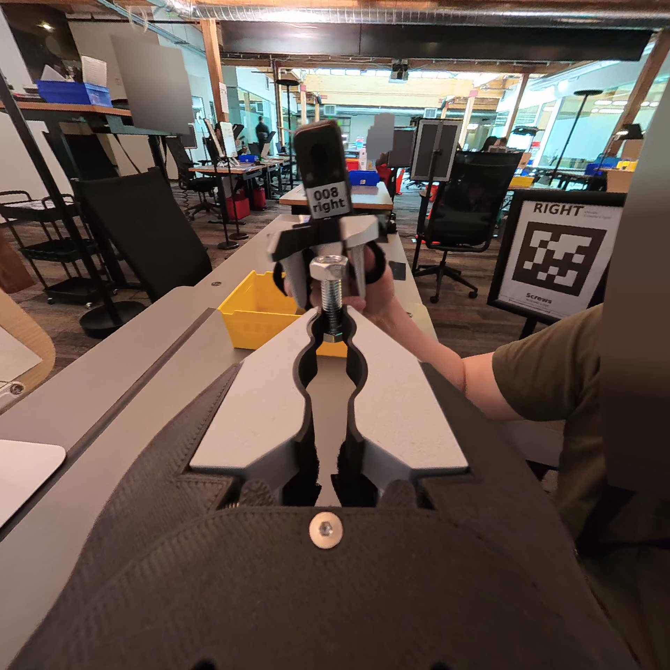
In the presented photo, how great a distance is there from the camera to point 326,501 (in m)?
0.360

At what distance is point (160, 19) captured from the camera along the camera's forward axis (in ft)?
16.379

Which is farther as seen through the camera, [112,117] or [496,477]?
[112,117]

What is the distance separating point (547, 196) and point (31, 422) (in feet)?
3.512

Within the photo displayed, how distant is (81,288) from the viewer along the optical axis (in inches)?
83.83

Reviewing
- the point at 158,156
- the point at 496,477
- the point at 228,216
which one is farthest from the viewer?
the point at 228,216

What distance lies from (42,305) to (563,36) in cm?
780.0

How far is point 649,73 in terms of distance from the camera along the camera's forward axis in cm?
447.8

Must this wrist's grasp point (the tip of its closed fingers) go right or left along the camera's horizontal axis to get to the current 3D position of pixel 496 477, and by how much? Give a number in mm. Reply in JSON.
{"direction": "right", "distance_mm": 36}

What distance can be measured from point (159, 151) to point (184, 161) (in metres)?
1.634

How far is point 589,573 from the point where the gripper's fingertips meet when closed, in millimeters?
425

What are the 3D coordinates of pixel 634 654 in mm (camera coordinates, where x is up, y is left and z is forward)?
(-298, -279, 262)

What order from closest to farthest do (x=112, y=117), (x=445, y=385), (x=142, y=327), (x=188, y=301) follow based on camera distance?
(x=445, y=385)
(x=142, y=327)
(x=188, y=301)
(x=112, y=117)

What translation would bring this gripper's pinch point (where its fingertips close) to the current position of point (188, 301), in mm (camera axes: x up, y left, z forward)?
(80, 411, 638)

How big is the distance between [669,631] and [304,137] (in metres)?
0.527

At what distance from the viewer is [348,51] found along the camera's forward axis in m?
4.868

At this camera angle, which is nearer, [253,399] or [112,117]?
[253,399]

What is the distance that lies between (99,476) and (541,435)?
771 millimetres

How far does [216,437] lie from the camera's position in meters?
0.071

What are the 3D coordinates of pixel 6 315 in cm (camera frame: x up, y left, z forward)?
(2.3, 38.6, 33.0)

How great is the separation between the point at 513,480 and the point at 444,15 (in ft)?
21.437

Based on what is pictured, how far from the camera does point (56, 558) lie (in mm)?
301

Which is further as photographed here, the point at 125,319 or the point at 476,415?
the point at 125,319

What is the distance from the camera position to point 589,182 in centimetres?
446.2

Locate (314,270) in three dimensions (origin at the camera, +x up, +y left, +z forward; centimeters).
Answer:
(2.9, 0.9, 12.7)

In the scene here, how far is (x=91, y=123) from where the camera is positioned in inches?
70.84

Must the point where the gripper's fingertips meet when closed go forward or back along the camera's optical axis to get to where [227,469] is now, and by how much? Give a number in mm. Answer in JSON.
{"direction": "back", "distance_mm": 89}
